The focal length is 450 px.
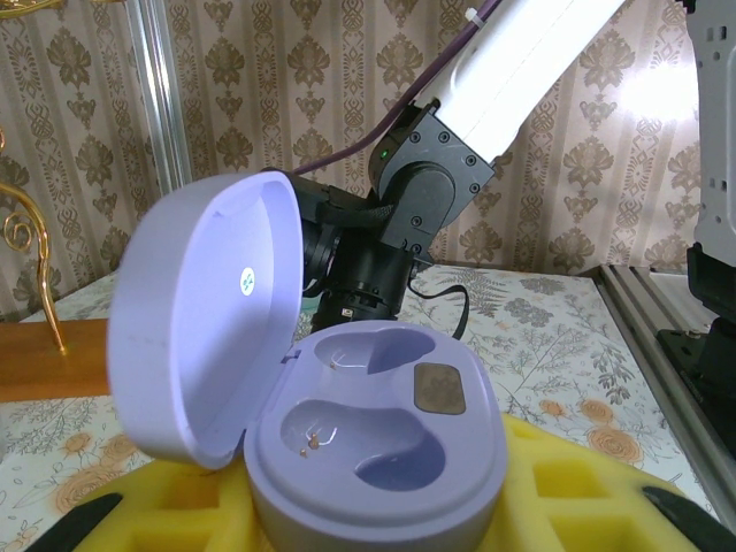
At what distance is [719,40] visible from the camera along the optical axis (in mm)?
288

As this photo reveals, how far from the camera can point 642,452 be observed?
35.1cm

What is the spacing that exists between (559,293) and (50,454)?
22.99 inches

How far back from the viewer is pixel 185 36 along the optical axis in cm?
70.9

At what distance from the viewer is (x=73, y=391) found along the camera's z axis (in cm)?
40.9

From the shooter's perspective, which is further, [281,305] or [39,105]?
[39,105]

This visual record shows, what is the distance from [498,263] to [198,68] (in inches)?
23.11

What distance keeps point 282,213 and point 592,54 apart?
660 millimetres

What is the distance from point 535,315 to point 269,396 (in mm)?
524

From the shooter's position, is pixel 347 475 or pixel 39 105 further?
pixel 39 105

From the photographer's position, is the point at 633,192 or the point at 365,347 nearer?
the point at 365,347

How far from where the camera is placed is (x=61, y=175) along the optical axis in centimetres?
59.8

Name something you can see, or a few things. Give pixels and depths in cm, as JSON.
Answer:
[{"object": "open lilac pebble-shaped charging case", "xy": [380, 449], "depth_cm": 6.9}]

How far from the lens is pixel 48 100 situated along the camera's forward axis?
57.1cm

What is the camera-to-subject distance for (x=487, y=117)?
269 mm

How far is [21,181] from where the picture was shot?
1.787 ft

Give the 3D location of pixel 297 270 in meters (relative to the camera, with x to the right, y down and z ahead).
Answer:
(-0.017, -0.001, 0.101)

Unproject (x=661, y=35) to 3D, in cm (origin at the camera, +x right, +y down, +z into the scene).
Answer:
(37.5, -31.2, 57.3)
